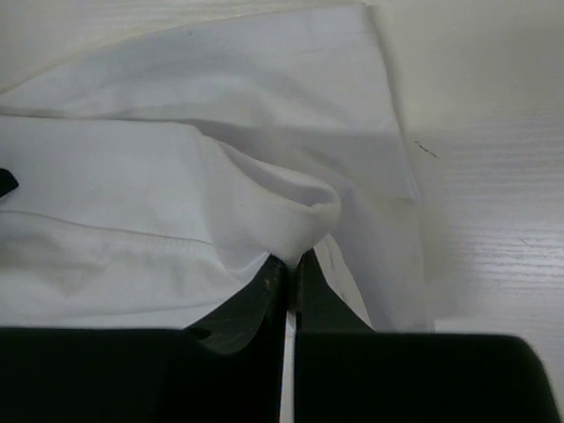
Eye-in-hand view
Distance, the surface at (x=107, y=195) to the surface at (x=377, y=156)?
16.4 cm.

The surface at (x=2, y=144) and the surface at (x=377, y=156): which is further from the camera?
The surface at (x=2, y=144).

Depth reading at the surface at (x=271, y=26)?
22.0 cm.

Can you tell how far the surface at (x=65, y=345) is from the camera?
3.5 cm.

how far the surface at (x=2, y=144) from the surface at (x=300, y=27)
19.9 cm.

